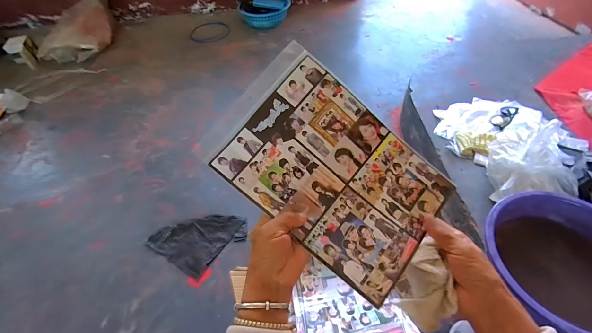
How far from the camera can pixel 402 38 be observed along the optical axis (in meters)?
1.596

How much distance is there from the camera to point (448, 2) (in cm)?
192.6

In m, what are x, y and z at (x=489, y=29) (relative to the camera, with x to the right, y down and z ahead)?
(1.108, -0.788, 1.633)

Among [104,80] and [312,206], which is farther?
[104,80]

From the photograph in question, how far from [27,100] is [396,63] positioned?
192.7 cm

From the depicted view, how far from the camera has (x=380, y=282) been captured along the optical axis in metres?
0.323

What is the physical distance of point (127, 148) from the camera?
1226 mm

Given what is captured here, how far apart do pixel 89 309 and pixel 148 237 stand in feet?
0.763

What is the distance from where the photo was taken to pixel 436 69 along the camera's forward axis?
1.075 meters

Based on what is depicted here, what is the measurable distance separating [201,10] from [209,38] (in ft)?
1.561

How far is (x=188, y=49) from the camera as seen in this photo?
5.571 ft

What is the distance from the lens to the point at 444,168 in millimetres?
808

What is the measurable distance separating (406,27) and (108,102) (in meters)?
1.673

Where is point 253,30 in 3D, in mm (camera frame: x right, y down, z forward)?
(-268, -858, 1802)

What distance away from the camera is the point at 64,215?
1.029 m

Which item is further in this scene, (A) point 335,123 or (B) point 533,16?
(B) point 533,16

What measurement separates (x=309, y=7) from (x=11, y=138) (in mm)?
1887

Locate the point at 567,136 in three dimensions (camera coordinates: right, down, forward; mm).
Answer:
(797, -87, 836)

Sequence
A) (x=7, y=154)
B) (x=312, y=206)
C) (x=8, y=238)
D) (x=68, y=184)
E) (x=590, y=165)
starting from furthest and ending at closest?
(x=7, y=154) → (x=68, y=184) → (x=8, y=238) → (x=590, y=165) → (x=312, y=206)

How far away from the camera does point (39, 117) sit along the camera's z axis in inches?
55.55

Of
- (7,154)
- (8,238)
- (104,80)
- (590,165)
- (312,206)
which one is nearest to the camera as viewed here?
(312,206)

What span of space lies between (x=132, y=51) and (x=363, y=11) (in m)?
1.527

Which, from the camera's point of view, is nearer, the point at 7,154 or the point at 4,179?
the point at 4,179
